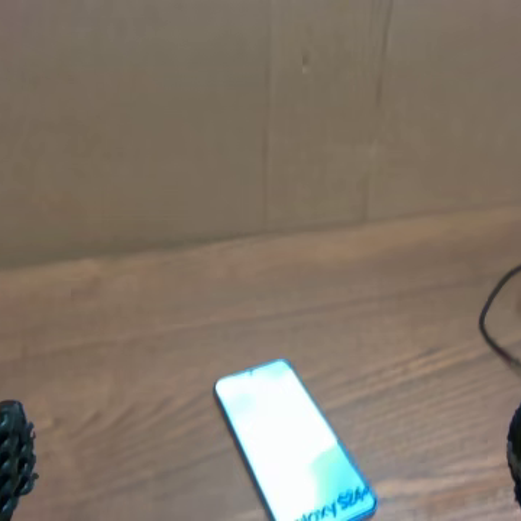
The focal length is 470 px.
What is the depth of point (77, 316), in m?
0.521
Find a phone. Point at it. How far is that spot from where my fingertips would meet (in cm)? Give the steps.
Where the fingertips would meet: pixel (252, 428), depth: about 9.5 cm
Phone: pixel (316, 489), depth: about 34.5 cm
Ahead = object depth - fingertip depth = 34.5 - 9.5 = 25.0 cm
Right of the fingertips: about 4.4 cm
Down from the fingertips: about 13.4 cm
Straight-line distance = sqrt(ahead^2 + right^2 + down^2) = sqrt(25.0^2 + 4.4^2 + 13.4^2) = 28.7 cm
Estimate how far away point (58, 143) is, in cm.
53.5
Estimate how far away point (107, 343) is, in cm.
48.4
